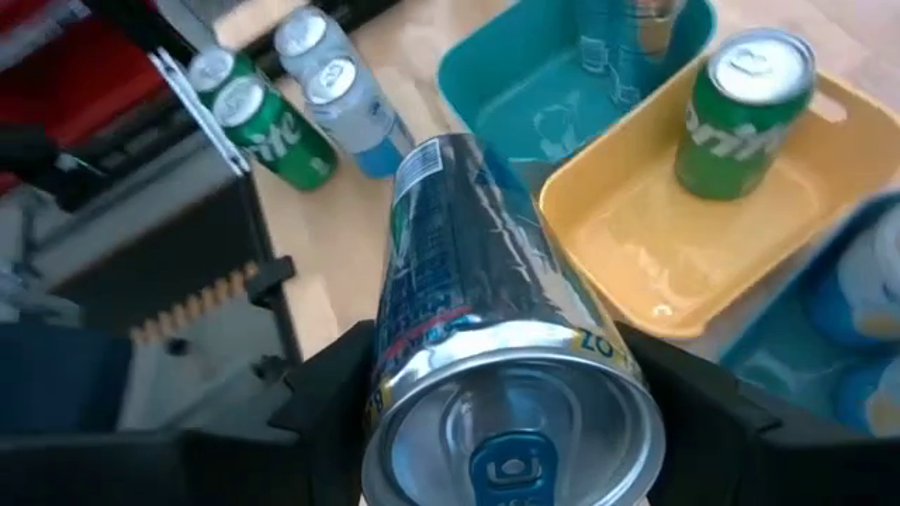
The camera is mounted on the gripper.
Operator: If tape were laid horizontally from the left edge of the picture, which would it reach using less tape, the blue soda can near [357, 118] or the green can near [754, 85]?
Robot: the blue soda can
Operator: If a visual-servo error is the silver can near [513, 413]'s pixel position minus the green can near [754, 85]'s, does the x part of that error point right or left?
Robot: left
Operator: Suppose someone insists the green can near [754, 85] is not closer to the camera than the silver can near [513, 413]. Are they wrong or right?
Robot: right
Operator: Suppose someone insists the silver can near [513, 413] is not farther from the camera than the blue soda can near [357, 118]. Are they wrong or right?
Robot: right
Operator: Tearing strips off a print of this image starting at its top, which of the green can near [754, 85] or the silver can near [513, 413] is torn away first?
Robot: the green can
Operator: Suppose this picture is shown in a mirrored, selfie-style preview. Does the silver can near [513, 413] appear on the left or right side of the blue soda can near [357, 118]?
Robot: left
